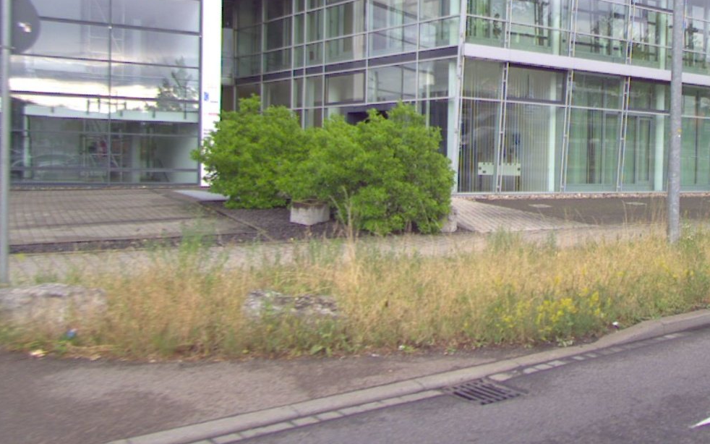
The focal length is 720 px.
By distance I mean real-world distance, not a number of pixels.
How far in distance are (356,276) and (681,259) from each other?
4944 millimetres

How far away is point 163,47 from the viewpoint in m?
30.2

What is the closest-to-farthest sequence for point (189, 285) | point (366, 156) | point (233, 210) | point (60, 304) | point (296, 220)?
point (60, 304), point (189, 285), point (366, 156), point (296, 220), point (233, 210)

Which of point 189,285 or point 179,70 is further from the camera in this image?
point 179,70

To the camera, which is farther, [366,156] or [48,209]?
[48,209]

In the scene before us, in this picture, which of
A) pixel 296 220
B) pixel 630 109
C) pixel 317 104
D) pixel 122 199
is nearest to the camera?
pixel 296 220

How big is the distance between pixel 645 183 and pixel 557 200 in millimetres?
6653

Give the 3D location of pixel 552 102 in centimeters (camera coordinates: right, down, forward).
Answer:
(629, -365, 2208)

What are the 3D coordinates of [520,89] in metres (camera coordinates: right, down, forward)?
(5.75, -4.42, 24.20)

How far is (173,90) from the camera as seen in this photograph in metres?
29.4

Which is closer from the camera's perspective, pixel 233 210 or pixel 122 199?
pixel 233 210

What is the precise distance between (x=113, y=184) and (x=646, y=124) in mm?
18919

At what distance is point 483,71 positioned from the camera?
23450mm

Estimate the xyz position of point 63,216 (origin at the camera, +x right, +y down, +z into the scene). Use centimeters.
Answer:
(-578, -15, 1574)

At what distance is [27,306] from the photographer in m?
6.67

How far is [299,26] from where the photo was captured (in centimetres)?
3251

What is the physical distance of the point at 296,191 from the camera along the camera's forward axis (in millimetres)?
16111

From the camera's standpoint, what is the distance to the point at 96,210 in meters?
16.6

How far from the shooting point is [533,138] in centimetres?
2421

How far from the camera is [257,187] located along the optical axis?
16.5 m

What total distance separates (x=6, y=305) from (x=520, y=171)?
62.0ft

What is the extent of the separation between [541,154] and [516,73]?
284cm

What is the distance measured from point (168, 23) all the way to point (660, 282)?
25521 mm
